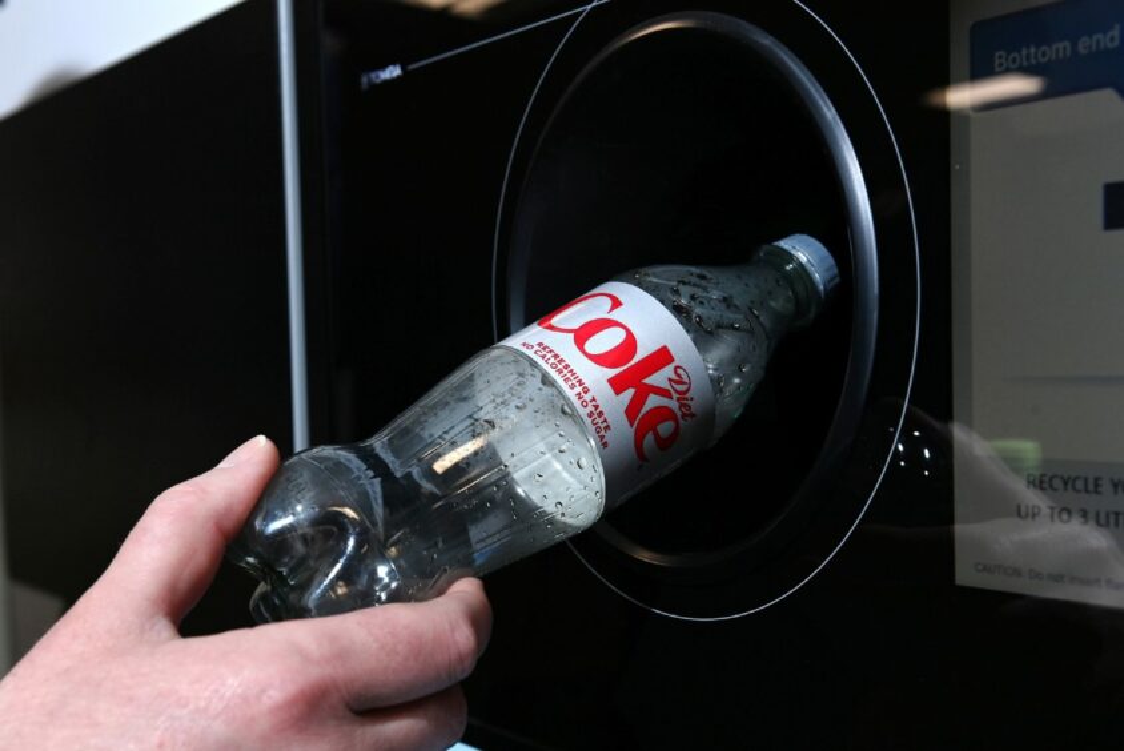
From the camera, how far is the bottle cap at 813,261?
49.9 cm
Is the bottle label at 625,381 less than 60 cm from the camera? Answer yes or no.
yes
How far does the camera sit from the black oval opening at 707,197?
54.2 cm
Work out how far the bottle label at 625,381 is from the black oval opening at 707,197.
12.4 cm
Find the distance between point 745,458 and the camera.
52.3 cm
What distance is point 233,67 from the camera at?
67.8 cm
